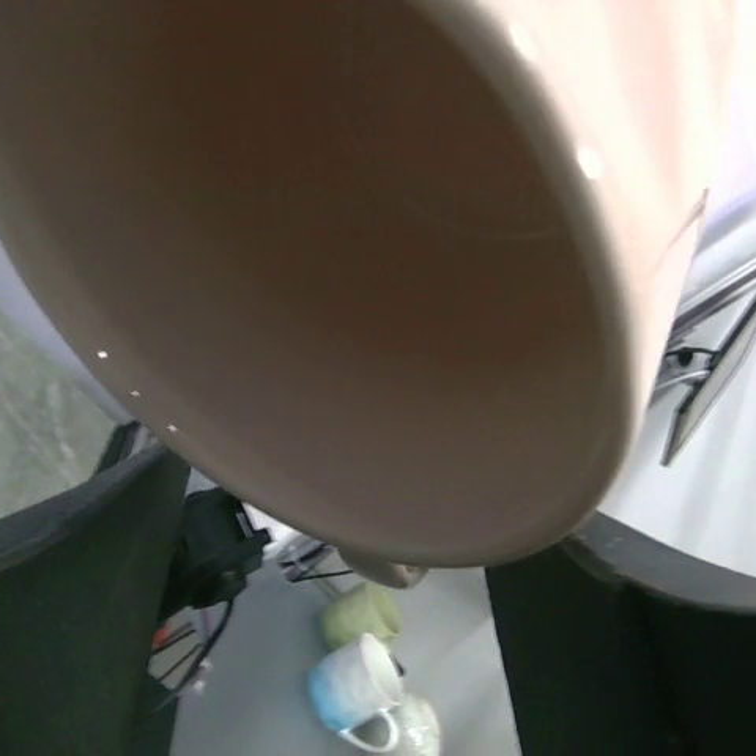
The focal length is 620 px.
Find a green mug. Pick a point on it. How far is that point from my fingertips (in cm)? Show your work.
Where the fingertips would meet: at (326, 455), depth ≈ 14.9 cm
Green mug: at (364, 610), depth ≈ 83.3 cm
Ahead = object depth - fingertip depth = 83.3 - 14.9 = 68.4 cm
Right of the fingertips ≈ 2.5 cm
Down from the fingertips ≈ 29.1 cm
Distance = √(ahead² + right² + down²) = √(68.4² + 2.5² + 29.1²) = 74.4 cm
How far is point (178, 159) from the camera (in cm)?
10.8
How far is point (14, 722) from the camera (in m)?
0.074
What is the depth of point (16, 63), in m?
0.077
